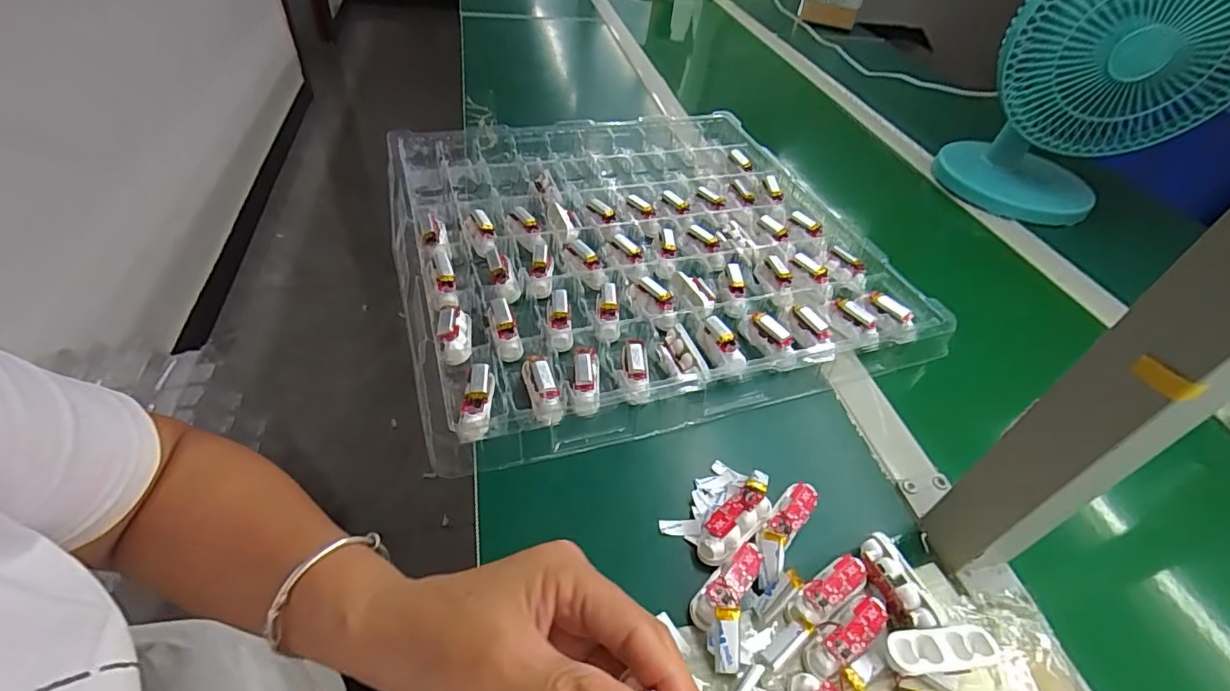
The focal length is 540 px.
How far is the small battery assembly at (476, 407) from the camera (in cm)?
39.8
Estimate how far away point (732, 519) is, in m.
0.343
